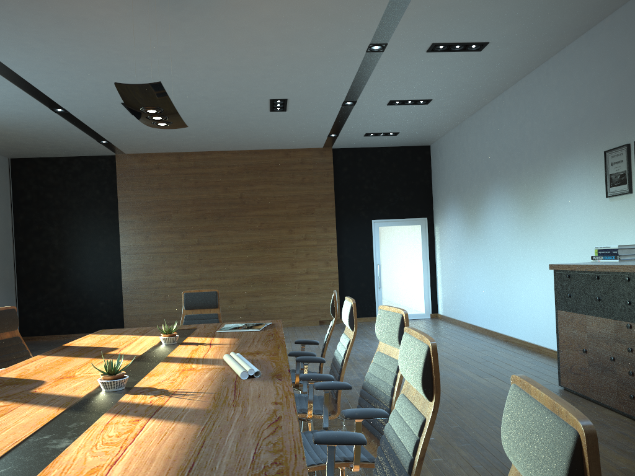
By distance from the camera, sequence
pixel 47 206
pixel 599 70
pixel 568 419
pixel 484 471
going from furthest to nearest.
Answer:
1. pixel 47 206
2. pixel 599 70
3. pixel 484 471
4. pixel 568 419

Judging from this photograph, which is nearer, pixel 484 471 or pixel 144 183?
pixel 484 471

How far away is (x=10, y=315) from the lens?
15.0 feet

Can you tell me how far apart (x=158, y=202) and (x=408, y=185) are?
17.2 feet

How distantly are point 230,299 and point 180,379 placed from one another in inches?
335

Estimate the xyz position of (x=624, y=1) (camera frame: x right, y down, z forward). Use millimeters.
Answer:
(2937, -2504, 5250)

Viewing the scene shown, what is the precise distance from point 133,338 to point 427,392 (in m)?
3.49

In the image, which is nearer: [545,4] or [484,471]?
[484,471]

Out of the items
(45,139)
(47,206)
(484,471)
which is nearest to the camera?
(484,471)

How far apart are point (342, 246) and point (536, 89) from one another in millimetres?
5421

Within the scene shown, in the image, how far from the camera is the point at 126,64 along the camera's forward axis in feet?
20.5

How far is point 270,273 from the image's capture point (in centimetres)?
1141

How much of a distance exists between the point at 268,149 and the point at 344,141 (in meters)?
1.60

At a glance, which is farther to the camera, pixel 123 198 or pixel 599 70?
pixel 123 198

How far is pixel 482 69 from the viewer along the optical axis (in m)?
7.03

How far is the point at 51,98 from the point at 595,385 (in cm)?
731

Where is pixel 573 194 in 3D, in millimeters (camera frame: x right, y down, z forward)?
(2965, -792, 6352)

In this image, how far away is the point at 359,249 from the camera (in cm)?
1167

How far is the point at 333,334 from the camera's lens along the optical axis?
997cm

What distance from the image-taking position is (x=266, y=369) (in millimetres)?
3040

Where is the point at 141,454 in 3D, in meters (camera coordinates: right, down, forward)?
(-0.56, 0.61, 1.76)

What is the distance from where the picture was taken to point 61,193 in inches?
439

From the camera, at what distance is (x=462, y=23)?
5583 millimetres
